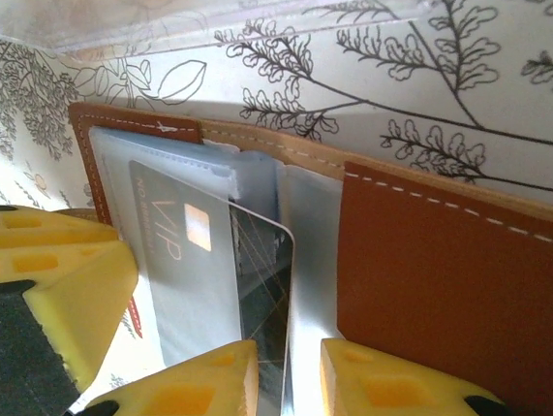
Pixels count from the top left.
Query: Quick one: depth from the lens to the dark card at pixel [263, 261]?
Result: Somewhere near 8.3 cm.
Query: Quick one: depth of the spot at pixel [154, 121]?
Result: Somewhere near 10.3 cm.
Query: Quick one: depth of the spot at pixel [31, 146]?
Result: Somewhere near 16.0 cm.
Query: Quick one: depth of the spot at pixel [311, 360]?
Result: Somewhere near 10.0 cm.
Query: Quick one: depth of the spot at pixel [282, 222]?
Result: Somewhere near 8.8 cm.
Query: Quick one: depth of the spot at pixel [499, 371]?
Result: Somewhere near 6.3 cm.
